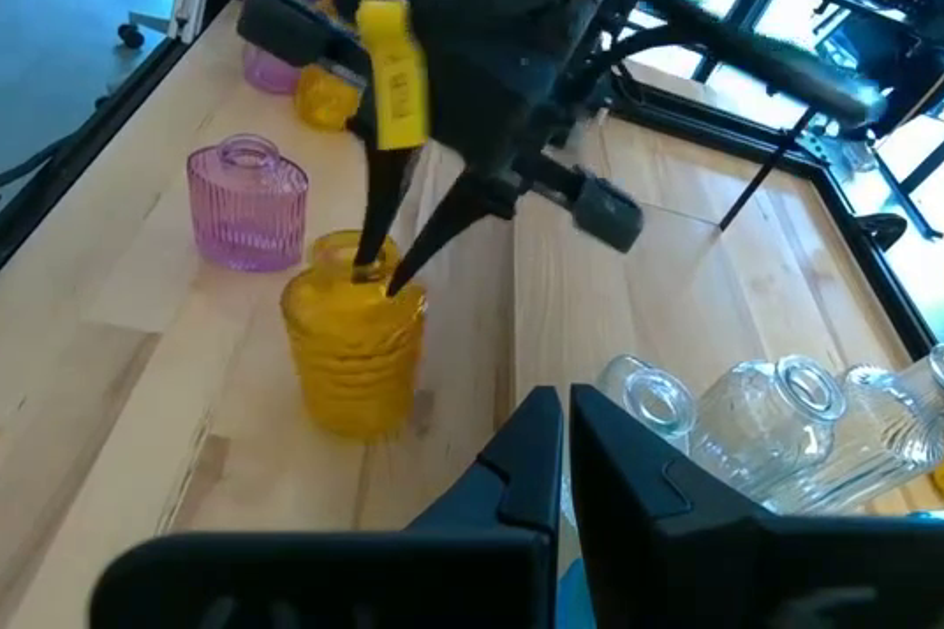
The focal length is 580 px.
Operator: Determine the physical width of the pink vase at 247,207.
Robot: Approx. 6.7 cm.
Operator: Camera-to-yellow vase at 353,349 range?
Robot: Approx. 27.1 cm.
Operator: the depth at the pink vase at 247,207?
Robot: Approx. 34.5 cm.
